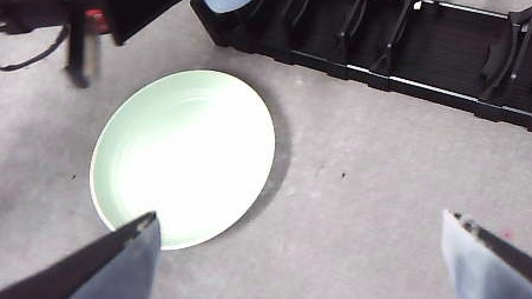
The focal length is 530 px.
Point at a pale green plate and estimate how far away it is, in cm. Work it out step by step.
Pixel: (183, 153)
Edges: (105, 127), (262, 186)
Apparent span = sqrt((262 - 105)**2 + (186 - 127)**2) = 168 px
Actual span ~ 18.6 cm
Depth = focal length * actual span / apparent span = 530 * 18.6 / 168 = 58.7 cm
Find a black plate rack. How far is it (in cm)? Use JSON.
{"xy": [521, 71], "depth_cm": 52.7}
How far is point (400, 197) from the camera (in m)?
0.507
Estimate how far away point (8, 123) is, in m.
0.639
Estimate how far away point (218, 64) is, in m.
0.619
